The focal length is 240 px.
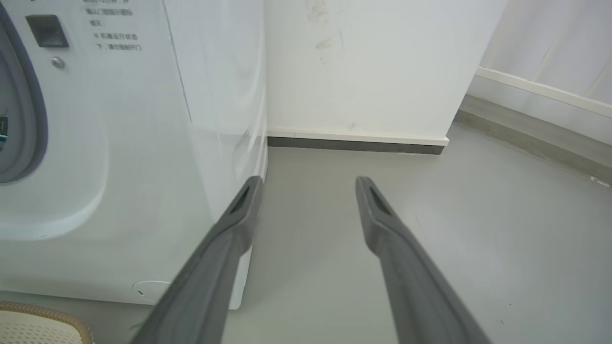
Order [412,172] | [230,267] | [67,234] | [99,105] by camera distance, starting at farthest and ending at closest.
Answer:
[412,172], [67,234], [99,105], [230,267]

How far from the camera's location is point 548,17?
0.955 metres

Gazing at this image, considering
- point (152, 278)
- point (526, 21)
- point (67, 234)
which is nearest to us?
point (67, 234)

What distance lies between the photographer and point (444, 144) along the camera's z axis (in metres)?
0.887

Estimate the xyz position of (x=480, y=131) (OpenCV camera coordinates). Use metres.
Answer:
(0.875, -0.195, 1.142)

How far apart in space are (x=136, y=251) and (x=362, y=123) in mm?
755

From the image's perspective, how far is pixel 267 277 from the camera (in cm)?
52.1

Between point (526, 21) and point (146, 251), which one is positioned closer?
point (146, 251)

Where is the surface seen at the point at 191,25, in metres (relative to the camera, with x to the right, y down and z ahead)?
(-0.088, -0.114, 0.180)

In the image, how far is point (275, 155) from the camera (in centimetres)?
87.4

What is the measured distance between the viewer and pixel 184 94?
0.584ft

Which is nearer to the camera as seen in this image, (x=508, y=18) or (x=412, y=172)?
(x=412, y=172)

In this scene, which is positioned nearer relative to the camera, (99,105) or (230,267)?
(230,267)

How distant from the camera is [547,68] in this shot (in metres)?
1.037

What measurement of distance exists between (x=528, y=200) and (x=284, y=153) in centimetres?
86.2

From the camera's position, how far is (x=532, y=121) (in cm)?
112.9

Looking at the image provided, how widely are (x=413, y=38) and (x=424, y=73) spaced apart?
11.6cm

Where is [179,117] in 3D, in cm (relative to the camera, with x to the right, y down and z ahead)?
(-10.0, -4.2, 18.7)

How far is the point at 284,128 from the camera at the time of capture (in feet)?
2.872

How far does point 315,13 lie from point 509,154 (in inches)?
38.97

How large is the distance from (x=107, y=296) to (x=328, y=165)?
0.673m

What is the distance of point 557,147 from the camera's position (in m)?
0.957

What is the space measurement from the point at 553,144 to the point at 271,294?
4.249 feet
